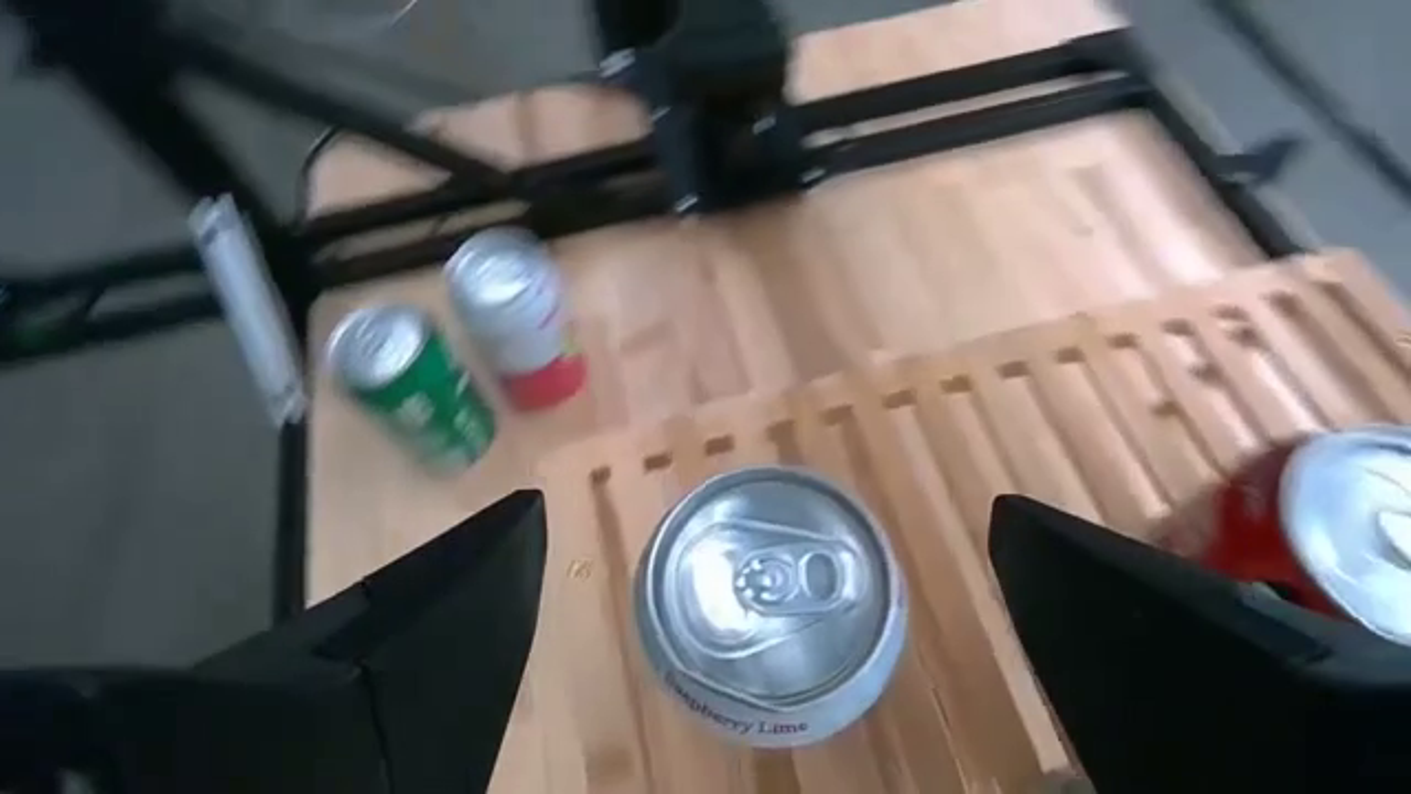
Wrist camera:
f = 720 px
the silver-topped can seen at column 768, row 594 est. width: 6.3 cm
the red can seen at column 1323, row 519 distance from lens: 15.9 cm
